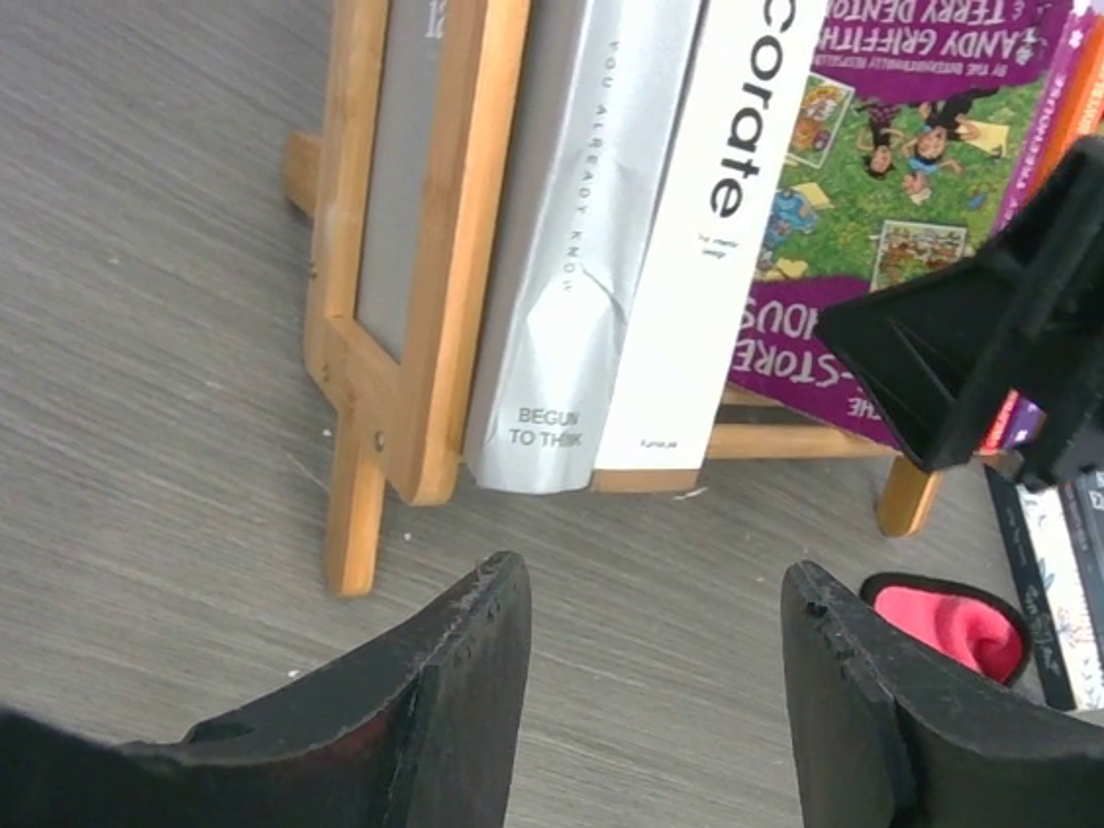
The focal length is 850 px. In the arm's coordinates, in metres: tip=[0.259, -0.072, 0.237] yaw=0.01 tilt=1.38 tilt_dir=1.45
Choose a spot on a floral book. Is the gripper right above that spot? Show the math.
Floral book: at (928, 67)
Spot straight below the gripper: (319, 752)
Offset right in the picture ≈ 0.156 m
Offset up in the picture ≈ 0.270 m
Picture right, in the arm's axes = (cos(yaw), sin(yaw)) = (cos(0.01), sin(0.01)) = (1.000, 0.010)
Picture up, in the arm's axes = (-sin(yaw), cos(yaw)) = (-0.010, 1.000)
Move = offset right × picture right + offset up × picture up = 0.156 × (1.000, 0.010) + 0.270 × (-0.010, 1.000) = (0.153, 0.272) m
Target = tip + move = (0.259, -0.072) + (0.153, 0.272) = (0.412, 0.200) m
Distance to move = √(0.153² + 0.272²) = 0.312 m
Lined up (within 0.02 m)? 0.312 ≥ 0.02, so no
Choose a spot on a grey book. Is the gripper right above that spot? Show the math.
Grey book: at (606, 63)
Spot straight below the gripper: (319, 752)
Offset right in the picture ≈ -0.009 m (as if seen from straight overhead; perspective puts the point's pixel right of the landing spot)
Offset up in the picture ≈ 0.139 m
Picture right, in the arm's axes = (cos(yaw), sin(yaw)) = (cos(0.01), sin(0.01)) = (1.000, 0.010)
Picture up, in the arm's axes = (-sin(yaw), cos(yaw)) = (-0.010, 1.000)
Move = offset right × picture right + offset up × picture up = -0.009 × (1.000, 0.010) + 0.139 × (-0.010, 1.000) = (-0.010, 0.139) m
Target = tip + move = (0.259, -0.072) + (-0.010, 0.139) = (0.249, 0.067) m
Distance to move = √((-0.010)² + 0.139²) = 0.139 m
Lined up (within 0.02 m)? 0.139 ≥ 0.02, so no
